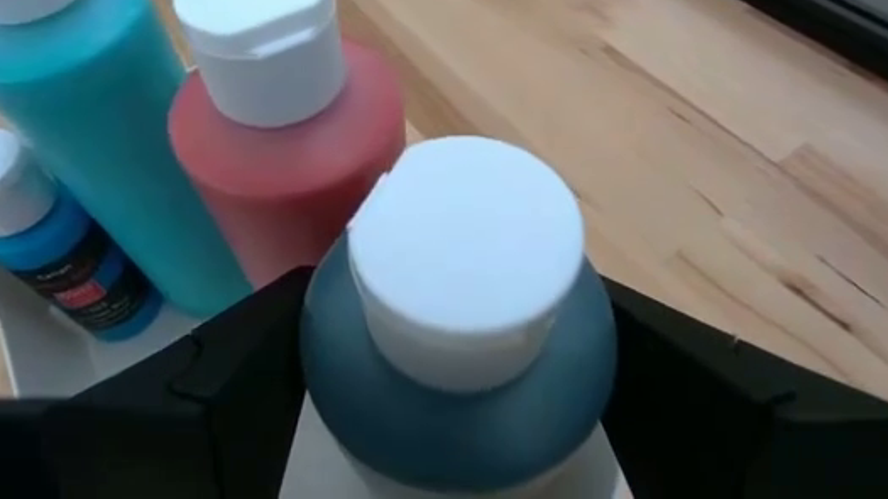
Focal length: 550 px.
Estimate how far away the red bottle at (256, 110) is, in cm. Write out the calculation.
True size ≈ 4.4 cm
Edges: (178, 157), (365, 47)
Apparent size = √((365 - 178)² + (157 - 47)²) = 217 px
Depth = focal length · true size / apparent size = 550 · 4.4 / 217 = 11.2 cm
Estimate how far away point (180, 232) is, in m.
0.180
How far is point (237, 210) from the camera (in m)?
0.110
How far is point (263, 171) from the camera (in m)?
0.103
